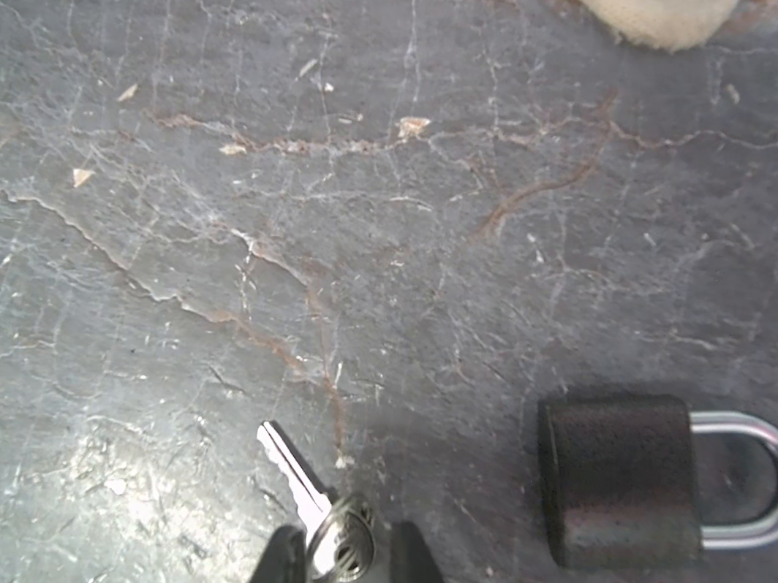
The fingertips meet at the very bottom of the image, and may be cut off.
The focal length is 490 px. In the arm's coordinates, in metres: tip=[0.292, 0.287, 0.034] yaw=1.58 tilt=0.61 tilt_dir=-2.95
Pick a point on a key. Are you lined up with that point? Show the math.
Key: at (338, 520)
Going straight down, the gripper lands at: (352, 528)
Error right in the picture ≈ -0.004 m
Error up in the picture ≈ 0.002 m
Picture right, in the arm's axes = (cos(yaw), sin(yaw)) = (cos(1.58), sin(1.58)) = (-0.009, 1.000)
Picture up, in the arm's axes = (-sin(yaw), cos(yaw)) = (-1.000, -0.009)
Move = error right × picture right + error up × picture up = -0.004 × (-0.009, 1.000) + 0.002 × (-1.000, -0.009) = (-0.002, -0.004) m
New position = tip + move = (0.292, 0.287) + (-0.002, -0.004) = (0.290, 0.283) m
Length of the move = √((-0.002)² + (-0.004)²) = 0.004 m
Lined up (within 0.02 m)? 0.004 < 0.02, so yes
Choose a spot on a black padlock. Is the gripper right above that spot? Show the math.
Black padlock: at (616, 443)
Going straight down, the gripper lands at: (352, 528)
Error right in the picture ≈ 0.055 m
Error up in the picture ≈ 0.020 m
Picture right, in the arm's axes = (cos(yaw), sin(yaw)) = (cos(1.58), sin(1.58)) = (-0.009, 1.000)
Picture up, in the arm's axes = (-sin(yaw), cos(yaw)) = (-1.000, -0.009)
Move = error right × picture right + error up × picture up = 0.055 × (-0.009, 1.000) + 0.020 × (-1.000, -0.009) = (-0.020, 0.055) m
New position = tip + move = (0.292, 0.287) + (-0.020, 0.055) = (0.272, 0.342) m
Length of the move = √((-0.020)² + 0.055²) = 0.059 m
Lined up (within 0.02 m)? 0.059 ≥ 0.02, so no
